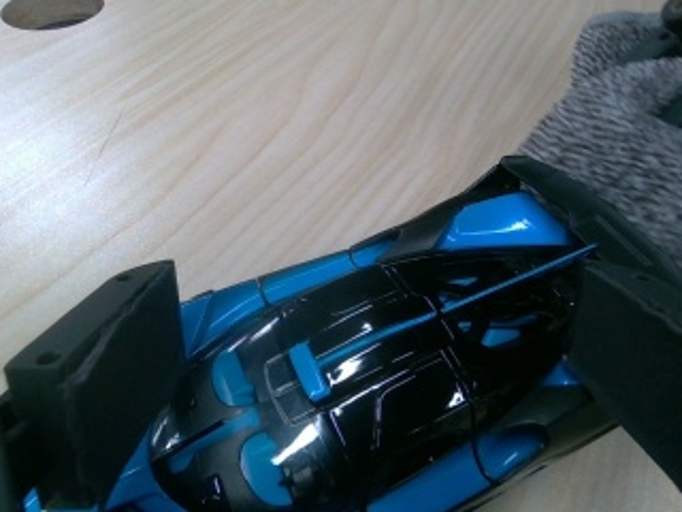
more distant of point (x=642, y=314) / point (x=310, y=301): point (x=310, y=301)
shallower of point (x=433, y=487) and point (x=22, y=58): point (x=433, y=487)
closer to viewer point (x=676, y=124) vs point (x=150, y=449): point (x=150, y=449)
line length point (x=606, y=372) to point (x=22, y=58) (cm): 24.9
